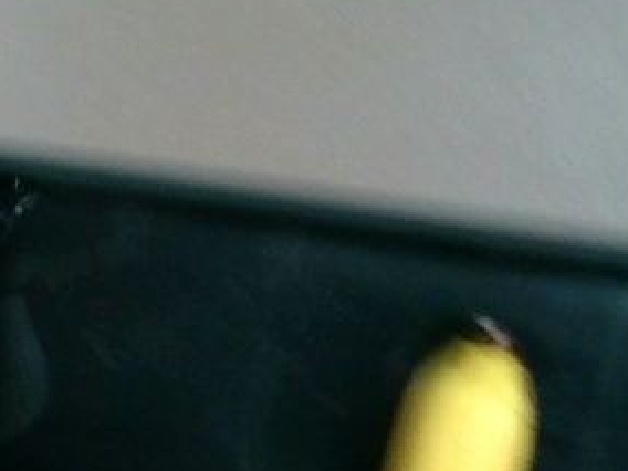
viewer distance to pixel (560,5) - 29.6 cm.
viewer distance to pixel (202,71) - 28.6 cm.
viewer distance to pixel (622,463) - 31.1 cm.
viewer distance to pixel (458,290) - 29.9 cm.
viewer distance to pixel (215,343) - 29.2 cm.
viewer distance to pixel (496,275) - 30.0 cm.
